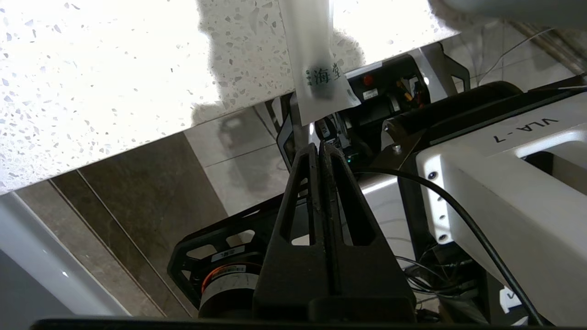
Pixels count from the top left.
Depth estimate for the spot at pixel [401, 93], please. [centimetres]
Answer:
~89.6 cm.
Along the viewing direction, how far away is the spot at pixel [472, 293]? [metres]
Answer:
~0.409 m.
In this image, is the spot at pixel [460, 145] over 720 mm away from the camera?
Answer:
No.
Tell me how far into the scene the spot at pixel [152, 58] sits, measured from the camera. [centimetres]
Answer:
~17.8 cm.
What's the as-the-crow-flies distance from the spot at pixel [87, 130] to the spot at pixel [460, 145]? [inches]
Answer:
~13.0 in.
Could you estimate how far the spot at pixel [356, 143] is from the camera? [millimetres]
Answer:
~908 mm.
